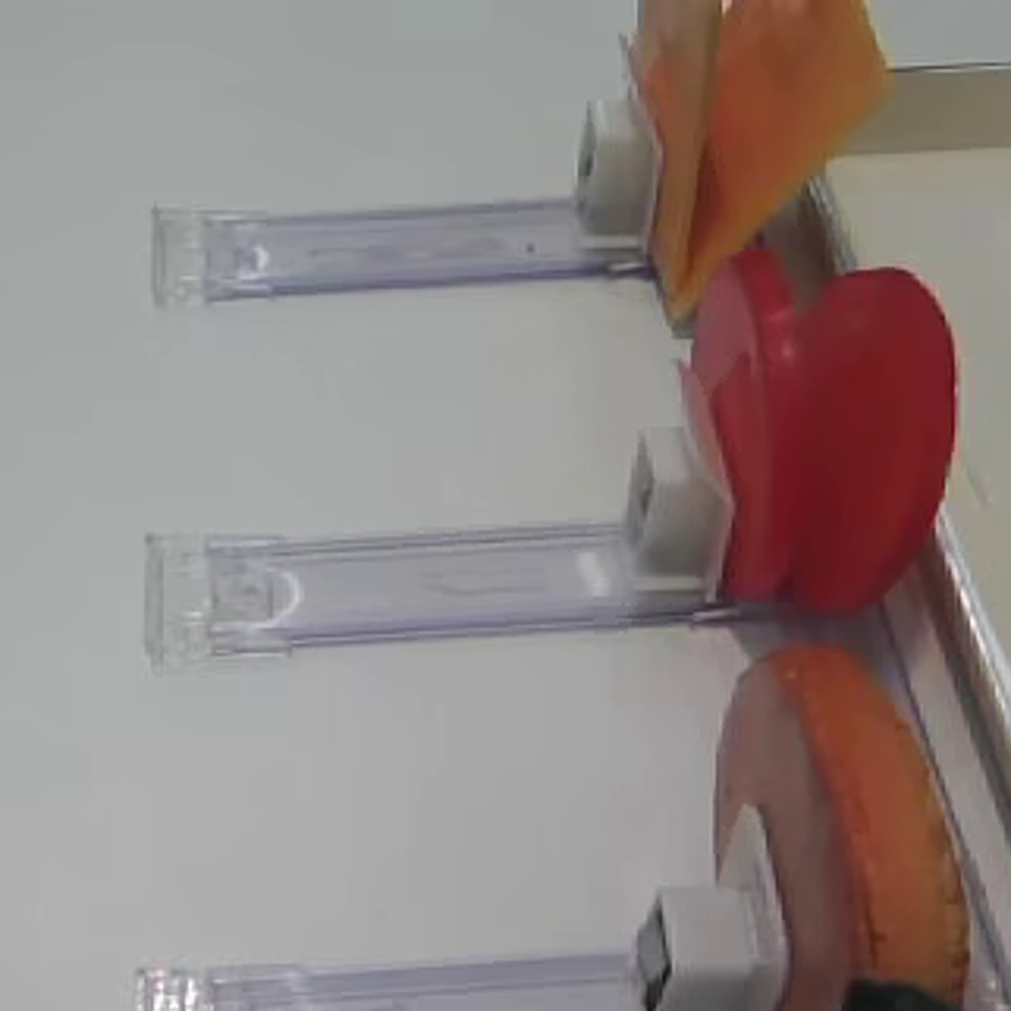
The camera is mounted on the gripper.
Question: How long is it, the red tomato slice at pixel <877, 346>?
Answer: approx. 7.6 centimeters

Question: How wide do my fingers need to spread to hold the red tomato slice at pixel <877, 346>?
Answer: approx. 2.9 centimeters

